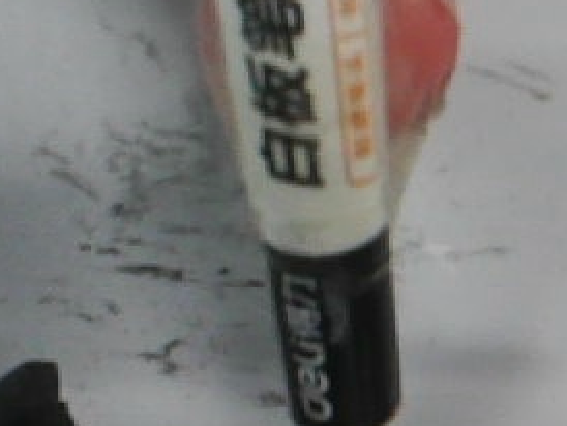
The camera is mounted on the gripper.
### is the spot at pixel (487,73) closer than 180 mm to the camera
yes

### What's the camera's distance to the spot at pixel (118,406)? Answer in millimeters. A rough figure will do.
Estimated at 161 mm.

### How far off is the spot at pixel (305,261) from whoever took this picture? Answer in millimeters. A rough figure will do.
About 108 mm.

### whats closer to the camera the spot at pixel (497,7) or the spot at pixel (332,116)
That would be the spot at pixel (332,116).

